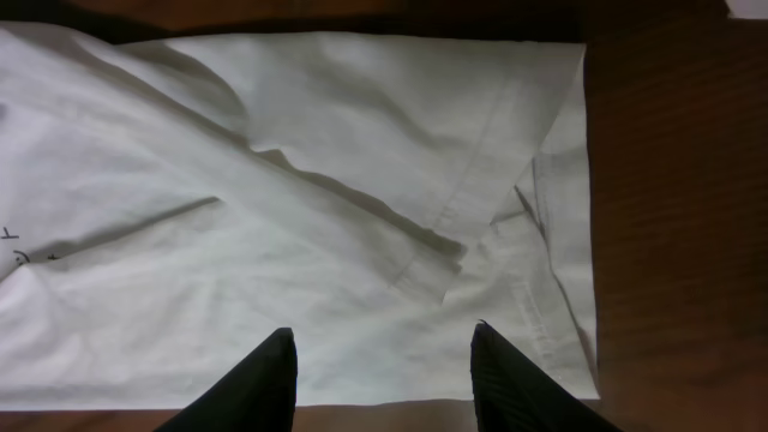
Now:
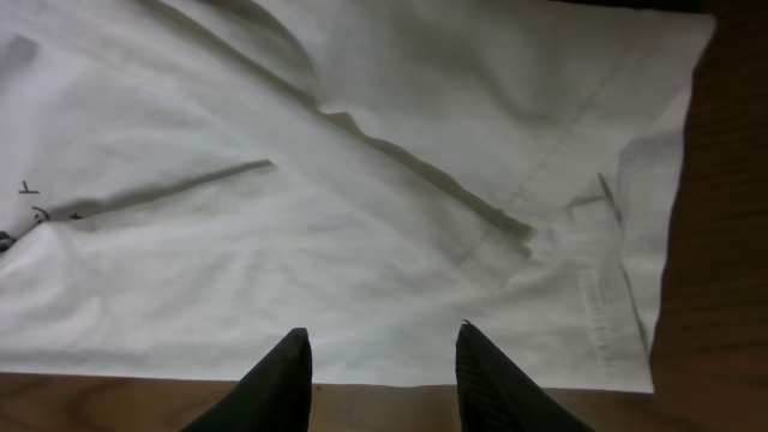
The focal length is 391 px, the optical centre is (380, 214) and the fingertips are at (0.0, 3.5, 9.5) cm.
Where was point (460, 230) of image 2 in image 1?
[393, 251]
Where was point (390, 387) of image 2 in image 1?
[356, 406]
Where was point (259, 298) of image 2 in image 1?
[225, 325]
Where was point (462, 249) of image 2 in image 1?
[396, 268]
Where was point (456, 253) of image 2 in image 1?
[391, 273]
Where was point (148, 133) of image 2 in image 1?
[109, 178]
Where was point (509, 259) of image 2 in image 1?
[441, 276]
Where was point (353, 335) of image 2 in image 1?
[315, 357]
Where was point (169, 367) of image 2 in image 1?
[149, 398]
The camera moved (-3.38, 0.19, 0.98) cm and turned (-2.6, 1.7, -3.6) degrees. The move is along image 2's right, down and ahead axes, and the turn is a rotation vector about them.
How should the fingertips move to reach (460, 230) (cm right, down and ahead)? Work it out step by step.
Match in image 1: (393, 251)
Lens distortion: small
With the camera's turn undone = (393, 251) rotated by (2.6, -1.7, 3.6) degrees = (380, 234)
Disparity in x = 380 - 460 = -80 px
Pixels from centre = 380 - 380 = 0 px
Depth = (focal length * move right - pixels from centre * move ahead) / disparity = (391 * (-3.38) - 0 * 0.98) / (-80) = (-1321.58 - 0) / (-80) = -1321.58 / (-80) = 16.5 cm
Right of the camera = (x - centre x) * depth / focal length = (460 - 380) * 16.5 / 391 = 3.4 cm
Down from the camera = (y - centre y) * depth / focal length = (230 - 214) * 16.5 / 391 = 0.7 cm
Offset = (right, down, depth) - fingertips = (3.4, 0.7, 16.5) - (0.0, 3.5, 9.5) = (3.4, -2.8, 7.0) cm
If I closed now, would that point be between the fingertips? no
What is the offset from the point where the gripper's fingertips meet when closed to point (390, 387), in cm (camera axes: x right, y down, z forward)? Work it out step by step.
Match in image 1: (356, 406)
Lens distortion: small
With the camera's turn undone = (356, 406) rotated by (2.6, -1.7, 3.6) degrees = (334, 383)
Disparity in x = 334 - 390 = -56 px
Pixels from centre = 334 - 380 = -46 px
Depth = (focal length * move right - pixels from centre * move ahead) / disparity = (391 * (-3.38) - (-46) * 0.98) / (-56) = (-1321.58 - (-45.08)) / (-56) = -1276.5 / (-56) = 22.8 cm
Right of the camera = (x - centre x) * depth / focal length = (390 - 380) * 22.8 / 391 = 0.6 cm
Down from the camera = (y - centre y) * depth / focal length = (387 - 214) * 22.8 / 391 = 10.1 cm
Offset = (right, down, depth) - fingertips = (0.6, 10.1, 22.8) - (0.0, 3.5, 9.5) = (0.6, 6.6, 13.3) cm
If I closed now, would that point be between the fingertips? no
